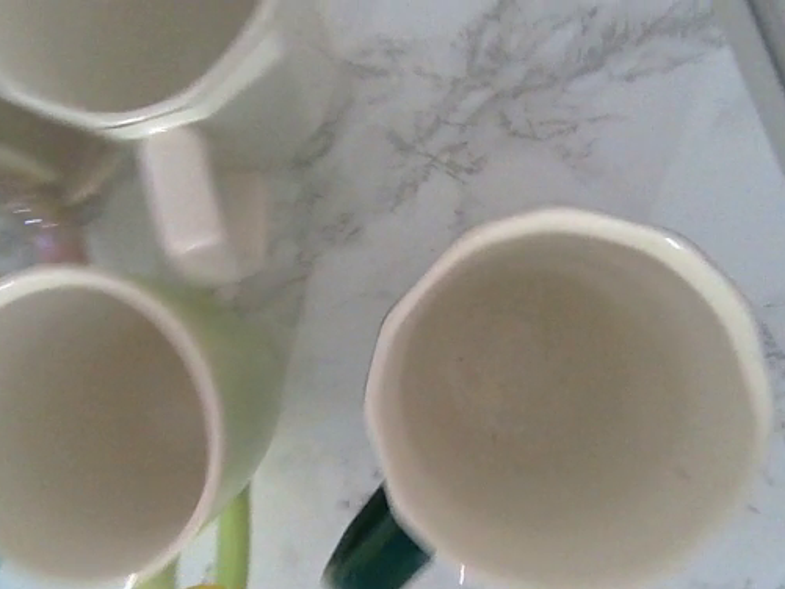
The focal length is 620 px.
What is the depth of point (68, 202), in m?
0.23
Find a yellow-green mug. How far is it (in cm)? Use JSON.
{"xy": [72, 422], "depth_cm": 19.8}
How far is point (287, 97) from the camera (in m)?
0.16
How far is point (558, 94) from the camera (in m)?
0.23
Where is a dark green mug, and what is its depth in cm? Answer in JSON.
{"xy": [574, 400], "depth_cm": 22.8}
